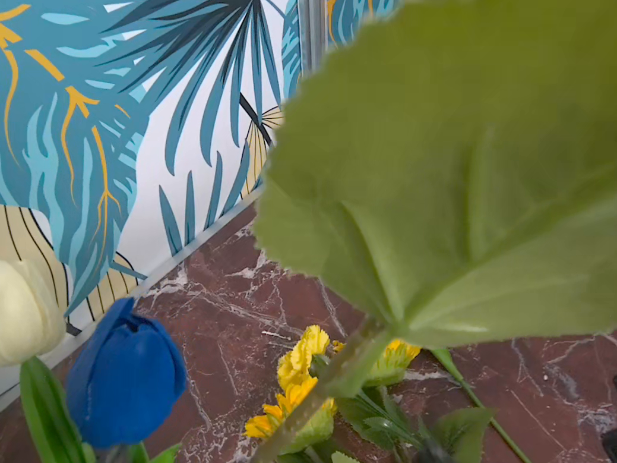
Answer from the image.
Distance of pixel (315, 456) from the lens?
Roughly 36.4 cm.
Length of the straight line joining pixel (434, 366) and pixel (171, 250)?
Roughly 40.2 cm.
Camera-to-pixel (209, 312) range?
Roughly 51.2 cm.
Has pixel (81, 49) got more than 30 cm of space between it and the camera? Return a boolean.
True
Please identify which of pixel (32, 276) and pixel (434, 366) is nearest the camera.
Pixel (32, 276).
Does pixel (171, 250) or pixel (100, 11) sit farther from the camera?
Pixel (171, 250).
